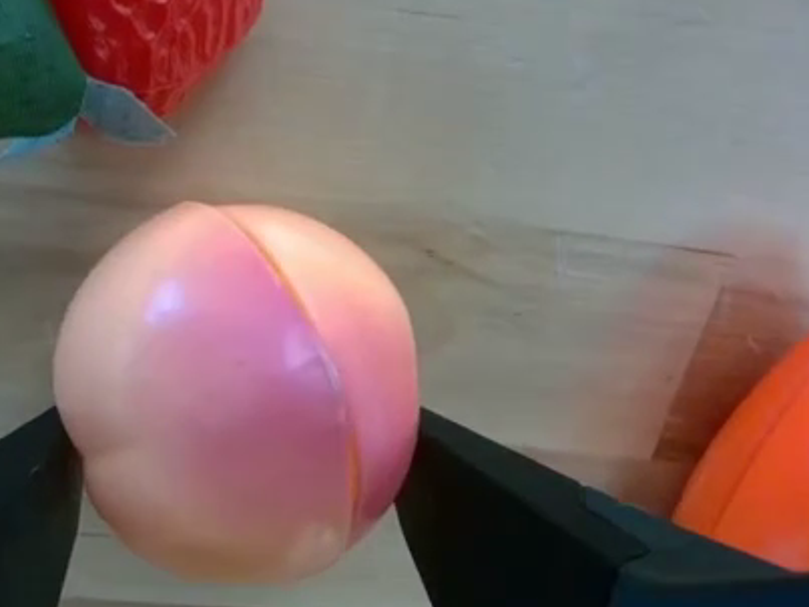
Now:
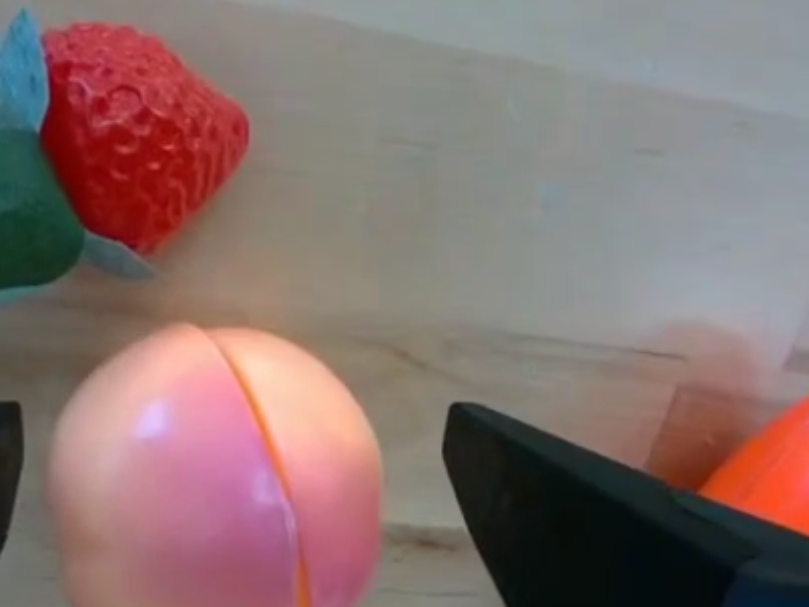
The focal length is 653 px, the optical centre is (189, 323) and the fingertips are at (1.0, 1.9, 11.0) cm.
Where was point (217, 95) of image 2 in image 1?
out of view
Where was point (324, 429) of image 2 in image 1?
[355, 292]
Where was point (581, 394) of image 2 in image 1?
[617, 296]
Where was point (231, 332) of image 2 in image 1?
[246, 207]
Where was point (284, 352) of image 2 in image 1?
[304, 224]
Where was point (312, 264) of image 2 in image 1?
[332, 148]
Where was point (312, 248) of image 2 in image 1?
[332, 130]
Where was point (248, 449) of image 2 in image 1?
[276, 313]
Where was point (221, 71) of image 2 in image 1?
out of view
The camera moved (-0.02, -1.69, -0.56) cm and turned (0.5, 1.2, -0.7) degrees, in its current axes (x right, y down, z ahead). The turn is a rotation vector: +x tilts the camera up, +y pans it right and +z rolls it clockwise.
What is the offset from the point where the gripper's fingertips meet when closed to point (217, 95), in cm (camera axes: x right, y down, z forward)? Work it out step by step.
Same point in image 1: out of view, so can't triangulate
Depth by eye ≈ 9.1 cm
Right of the camera = (x - centre x) * depth / focal length = (217 - 189) * 9.1 / 653 = 0.4 cm
Down from the camera = (y - centre y) * depth / focal length = (95 - 323) * 9.1 / 653 = -3.2 cm
Offset = (right, down, depth) - fingertips = (0.4, -3.2, 9.1) - (1.0, 1.9, 11.0) = (-0.6, -5.1, -1.9) cm
Between the fingers? no
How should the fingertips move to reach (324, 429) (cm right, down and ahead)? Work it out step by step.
Same point in image 1: (355, 292)
Lens distortion: small
With the camera's turn undone = (355, 292) rotated by (-0.5, -1.2, 0.7) degrees = (341, 300)
Parallax in y = 300 - 429 = -129 px
Pixels from centre = 300 - 323 = -23 px
Depth = (focal length * move down - pixels from centre * move ahead) / parallax = (653 * (-1.69) - (-23) * (-0.56)) / (-129) = (-1103.57 - 12.88) / (-129) = -1116.45 / (-129) = 8.7 cm
Right of the camera = (x - centre x) * depth / focal length = (324 - 189) * 8.7 / 653 = 1.8 cm
Down from the camera = (y - centre y) * depth / focal length = (429 - 323) * 8.7 / 653 = 1.4 cm
Offset = (right, down, depth) - fingertips = (1.8, 1.4, 8.7) - (1.0, 1.9, 11.0) = (0.8, -0.5, -2.3) cm
Between the fingers? maybe
